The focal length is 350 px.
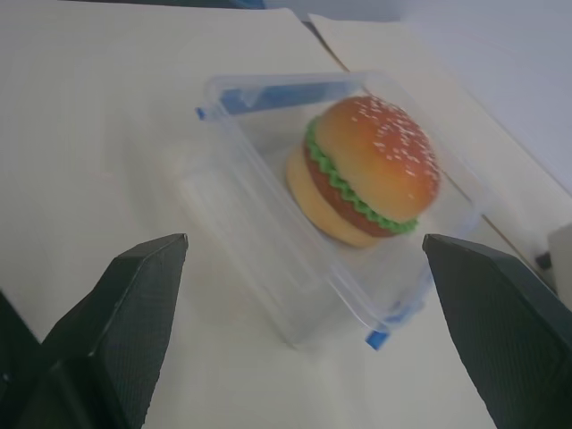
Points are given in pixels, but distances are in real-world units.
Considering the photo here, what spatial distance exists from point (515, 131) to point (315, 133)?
407mm

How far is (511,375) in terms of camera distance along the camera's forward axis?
2.54 inches

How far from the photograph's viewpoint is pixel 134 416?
0.065m

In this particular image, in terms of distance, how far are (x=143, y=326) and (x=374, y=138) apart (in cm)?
18.1

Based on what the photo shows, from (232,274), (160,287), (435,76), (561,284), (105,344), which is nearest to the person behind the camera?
(105,344)

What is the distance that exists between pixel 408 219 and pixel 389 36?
1.247 ft

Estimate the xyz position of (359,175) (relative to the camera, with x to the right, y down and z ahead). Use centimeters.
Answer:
(4.4, -2.4, 20.9)

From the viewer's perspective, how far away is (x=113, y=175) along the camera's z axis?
0.206m

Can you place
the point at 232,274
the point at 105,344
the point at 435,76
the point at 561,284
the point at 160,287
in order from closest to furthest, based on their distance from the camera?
the point at 105,344 → the point at 160,287 → the point at 232,274 → the point at 561,284 → the point at 435,76

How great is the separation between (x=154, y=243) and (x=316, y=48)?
1.386ft

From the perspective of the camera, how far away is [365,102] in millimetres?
234

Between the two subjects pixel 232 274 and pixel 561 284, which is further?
pixel 561 284

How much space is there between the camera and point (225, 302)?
19.6 cm

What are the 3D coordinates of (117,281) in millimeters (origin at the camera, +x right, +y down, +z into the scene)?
(-32, 13, 67)

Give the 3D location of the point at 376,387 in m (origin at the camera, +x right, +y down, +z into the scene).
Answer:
(0.053, 0.102, 0.207)

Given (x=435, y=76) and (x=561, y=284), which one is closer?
(x=561, y=284)

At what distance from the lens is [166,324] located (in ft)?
0.272

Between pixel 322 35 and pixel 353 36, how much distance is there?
6.0 cm

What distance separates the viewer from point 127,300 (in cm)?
6.3

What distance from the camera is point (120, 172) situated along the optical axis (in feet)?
0.684

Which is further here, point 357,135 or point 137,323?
point 357,135

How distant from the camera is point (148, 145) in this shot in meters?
0.227

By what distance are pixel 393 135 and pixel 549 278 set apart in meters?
0.237
